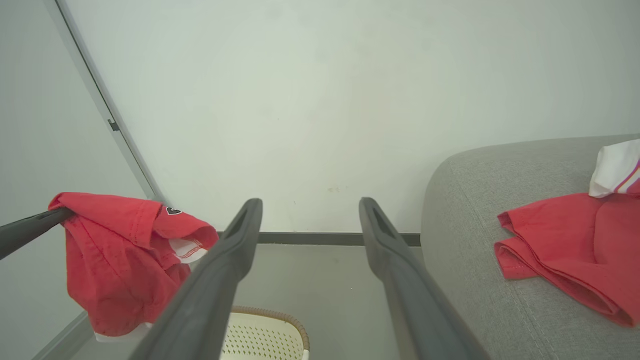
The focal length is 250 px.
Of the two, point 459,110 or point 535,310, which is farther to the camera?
point 459,110

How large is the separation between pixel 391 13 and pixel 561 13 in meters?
0.294

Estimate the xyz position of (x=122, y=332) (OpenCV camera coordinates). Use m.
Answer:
(-0.199, 0.133, 0.232)

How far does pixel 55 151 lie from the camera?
23.25 inches

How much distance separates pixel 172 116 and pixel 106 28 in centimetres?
26.0

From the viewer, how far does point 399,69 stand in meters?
0.506

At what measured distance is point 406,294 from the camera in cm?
6.8

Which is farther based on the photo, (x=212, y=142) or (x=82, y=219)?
(x=212, y=142)

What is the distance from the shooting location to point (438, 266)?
411 millimetres

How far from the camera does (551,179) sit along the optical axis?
0.321m

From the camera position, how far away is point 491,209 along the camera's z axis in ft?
1.063

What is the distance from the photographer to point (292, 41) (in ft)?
1.719

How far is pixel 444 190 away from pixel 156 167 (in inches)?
34.02

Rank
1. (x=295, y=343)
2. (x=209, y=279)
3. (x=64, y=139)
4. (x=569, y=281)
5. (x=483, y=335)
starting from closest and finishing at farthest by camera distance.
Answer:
(x=209, y=279) → (x=569, y=281) → (x=483, y=335) → (x=295, y=343) → (x=64, y=139)

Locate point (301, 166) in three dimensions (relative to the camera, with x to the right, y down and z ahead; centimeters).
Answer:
(-5.7, -8.9, 68.3)

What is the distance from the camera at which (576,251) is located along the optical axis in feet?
0.719

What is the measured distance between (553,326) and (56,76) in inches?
41.62

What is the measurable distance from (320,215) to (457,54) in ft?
1.689

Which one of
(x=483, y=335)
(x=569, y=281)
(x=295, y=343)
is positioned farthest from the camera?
(x=295, y=343)

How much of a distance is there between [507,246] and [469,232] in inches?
3.07

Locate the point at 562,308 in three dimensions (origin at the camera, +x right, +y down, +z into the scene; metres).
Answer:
(0.206, 0.095, 0.200)

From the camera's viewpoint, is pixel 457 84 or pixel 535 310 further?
pixel 457 84

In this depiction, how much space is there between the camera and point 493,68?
0.466 m
